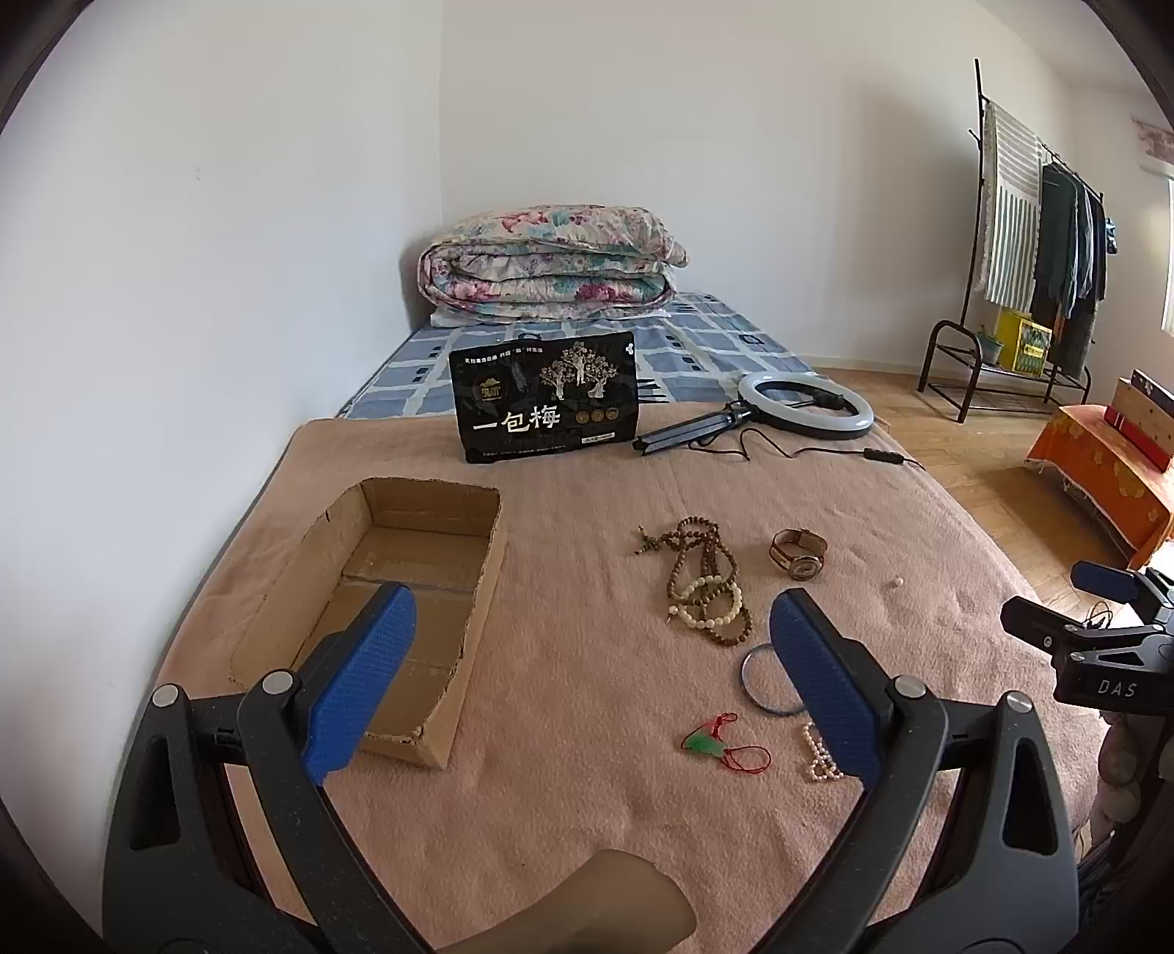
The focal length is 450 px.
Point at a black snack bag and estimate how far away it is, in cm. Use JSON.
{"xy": [527, 395], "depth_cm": 56.1}
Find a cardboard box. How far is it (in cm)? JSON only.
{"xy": [434, 538], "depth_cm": 44.2}
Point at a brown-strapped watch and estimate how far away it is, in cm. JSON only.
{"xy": [800, 551], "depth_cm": 43.0}
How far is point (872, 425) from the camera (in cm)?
65.4
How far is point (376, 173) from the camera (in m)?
0.83
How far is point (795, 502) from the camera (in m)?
0.51
